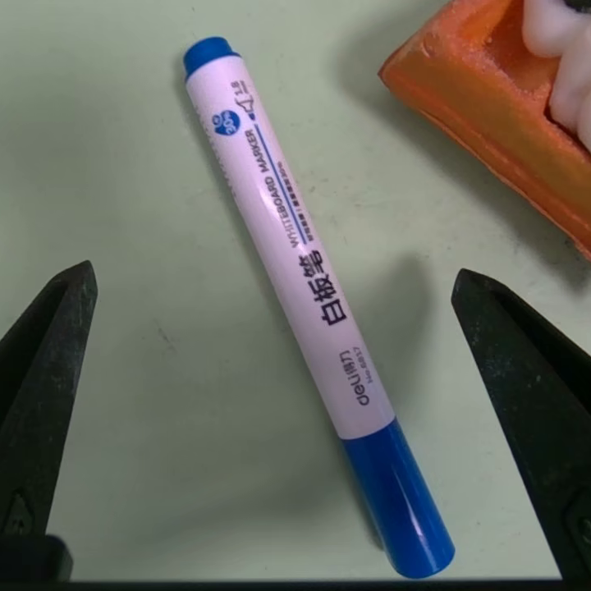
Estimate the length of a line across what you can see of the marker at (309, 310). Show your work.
Real span ~ 1.5 cm
Opposite edges: (288, 320), (344, 296)
Apparent span = sqrt((344 - 288)**2 + (320 - 296)**2) = 61 px
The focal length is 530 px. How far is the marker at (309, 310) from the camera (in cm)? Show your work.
Distance = focal length * real span / apparent span = 530 * 1.5 / 61 = 13.0 cm
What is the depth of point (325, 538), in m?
0.146
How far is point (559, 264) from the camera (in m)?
0.139
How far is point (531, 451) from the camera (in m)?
0.095
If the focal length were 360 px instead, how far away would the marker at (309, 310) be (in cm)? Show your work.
Distance = focal length * real span / apparent span = 360 * 1.5 / 61 = 8.9 cm
